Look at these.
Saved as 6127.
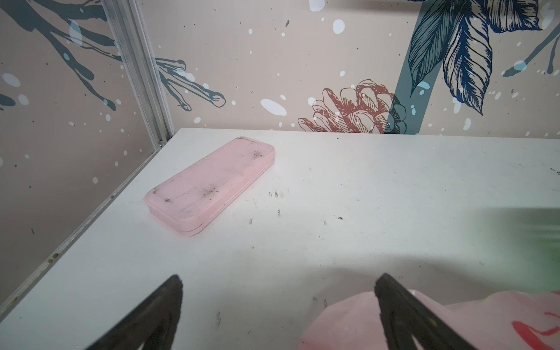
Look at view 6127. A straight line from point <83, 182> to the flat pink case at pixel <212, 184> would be 22.5 cm long.
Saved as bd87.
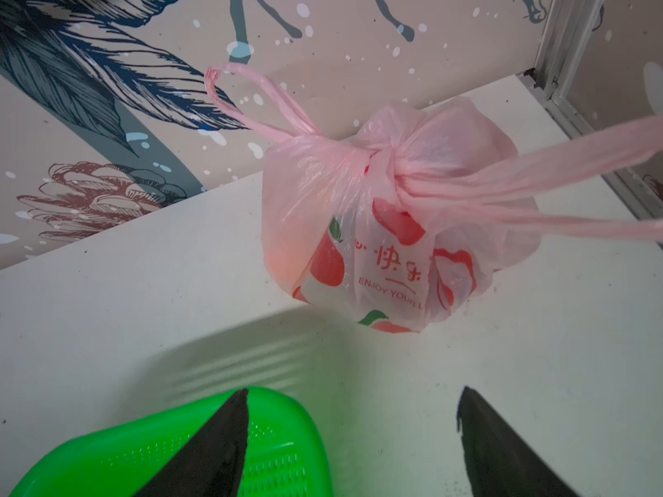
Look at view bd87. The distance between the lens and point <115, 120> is 39.8 cm.
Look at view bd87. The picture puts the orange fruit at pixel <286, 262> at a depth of 28.3 cm.
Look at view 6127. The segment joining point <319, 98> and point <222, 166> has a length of 28.4 cm.
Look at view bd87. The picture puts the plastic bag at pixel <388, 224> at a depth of 19.1 cm.
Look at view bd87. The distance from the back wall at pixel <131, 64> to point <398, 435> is 47.7 cm.
